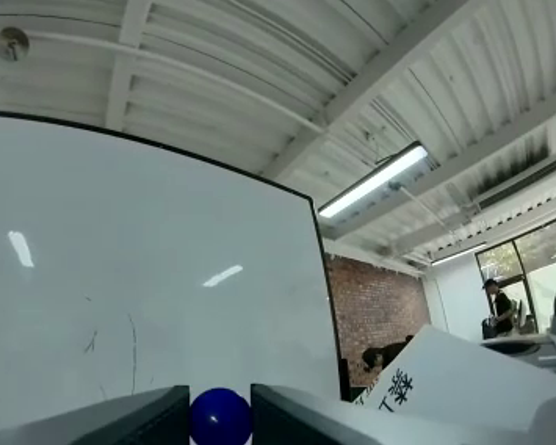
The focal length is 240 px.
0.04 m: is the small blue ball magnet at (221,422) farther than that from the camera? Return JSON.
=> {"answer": true}
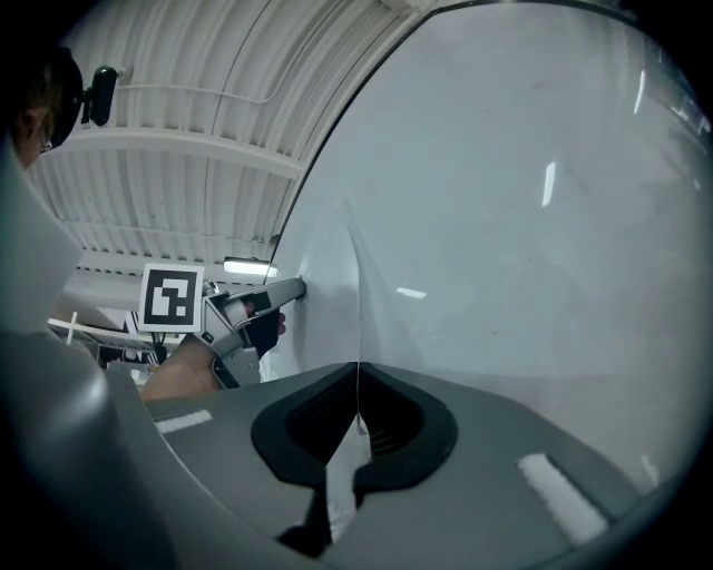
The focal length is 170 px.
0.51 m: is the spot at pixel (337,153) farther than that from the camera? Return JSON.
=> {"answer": false}
